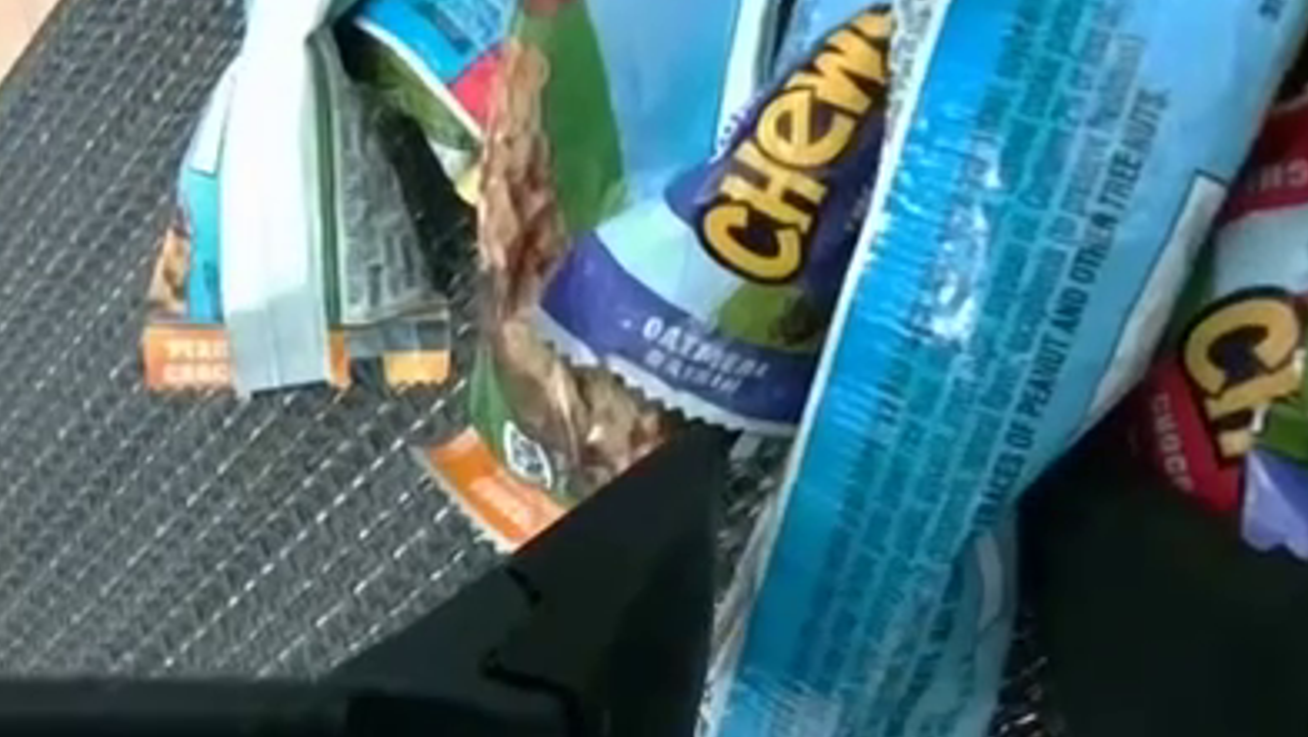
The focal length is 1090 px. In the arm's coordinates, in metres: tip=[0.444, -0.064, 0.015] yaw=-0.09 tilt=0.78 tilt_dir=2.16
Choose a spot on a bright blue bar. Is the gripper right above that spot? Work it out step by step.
Bright blue bar: at (989, 318)
Going straight down, the gripper lands at: (878, 484)
Offset right in the picture: about 0.021 m
Offset up in the picture: about 0.011 m
Picture right, in the arm's axes = (cos(yaw), sin(yaw)) = (cos(-0.09), sin(-0.09)) = (0.996, -0.090)
Picture up, in the arm's axes = (-sin(yaw), cos(yaw)) = (0.090, 0.996)
Move = offset right * picture right + offset up * picture up = 0.021 * (0.996, -0.090) + 0.011 * (0.090, 0.996) = (0.022, 0.009) m
Target = tip + move = (0.444, -0.064) + (0.022, 0.009) = (0.466, -0.055) m
Distance to move = sqrt(0.022^2 + 0.009^2) = 0.024 m
Lined up (within 0.02 m)? 0.024 >= 0.02, so no
